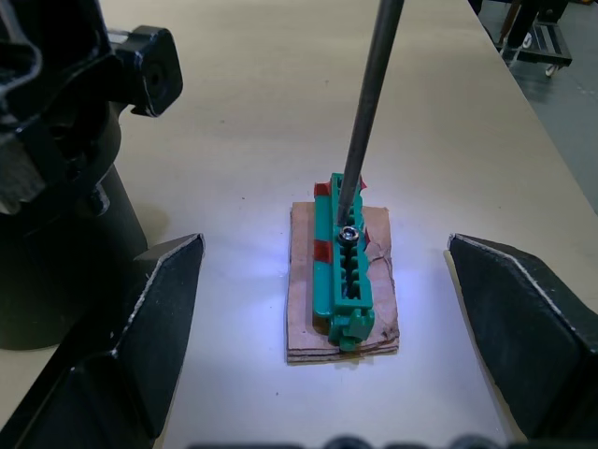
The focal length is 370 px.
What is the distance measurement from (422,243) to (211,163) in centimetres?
7.6

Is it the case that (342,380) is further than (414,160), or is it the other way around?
(414,160)

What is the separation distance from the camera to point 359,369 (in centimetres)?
8.3

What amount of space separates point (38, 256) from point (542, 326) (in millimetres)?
93

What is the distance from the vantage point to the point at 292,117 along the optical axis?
0.485 feet

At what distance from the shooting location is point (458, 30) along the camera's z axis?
0.699 ft

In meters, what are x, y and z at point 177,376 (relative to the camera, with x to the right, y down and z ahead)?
(-0.027, 0.034, 0.081)

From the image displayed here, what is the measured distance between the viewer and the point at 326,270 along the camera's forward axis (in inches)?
3.52

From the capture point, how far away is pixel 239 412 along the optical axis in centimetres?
7.7

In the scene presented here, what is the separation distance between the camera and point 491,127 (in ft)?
0.477

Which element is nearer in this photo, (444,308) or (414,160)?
(444,308)

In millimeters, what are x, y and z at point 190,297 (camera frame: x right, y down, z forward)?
(-26, 18, 89)

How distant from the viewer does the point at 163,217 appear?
0.112 meters

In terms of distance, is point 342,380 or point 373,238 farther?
point 373,238

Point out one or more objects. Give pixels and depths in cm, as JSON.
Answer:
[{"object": "screw", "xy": [347, 235], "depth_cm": 8.9}, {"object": "chunky black mechanism", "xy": [66, 140], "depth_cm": 6.1}, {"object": "small green holder", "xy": [345, 266], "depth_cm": 8.9}]

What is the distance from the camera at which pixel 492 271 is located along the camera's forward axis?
0.265ft

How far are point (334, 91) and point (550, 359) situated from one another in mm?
132

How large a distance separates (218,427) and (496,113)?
15.5 centimetres
